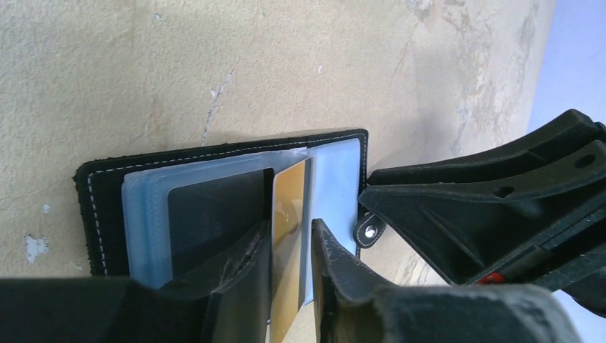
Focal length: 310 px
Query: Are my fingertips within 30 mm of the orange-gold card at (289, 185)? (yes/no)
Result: yes
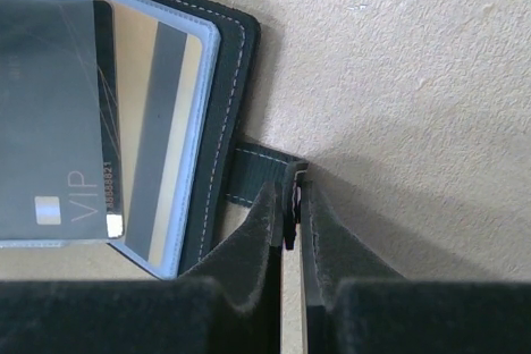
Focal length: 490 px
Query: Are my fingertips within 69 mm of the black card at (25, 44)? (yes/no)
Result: no
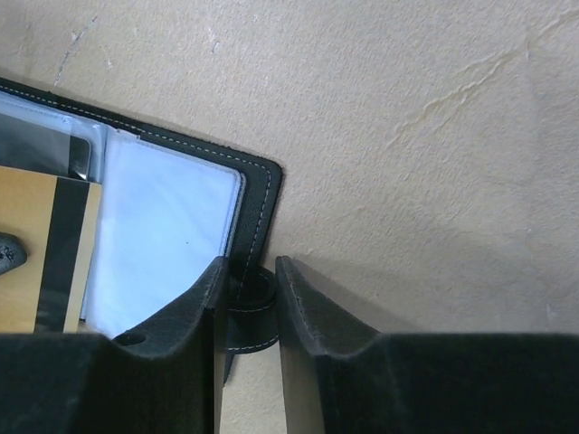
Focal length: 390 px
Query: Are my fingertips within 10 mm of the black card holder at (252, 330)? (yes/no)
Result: no
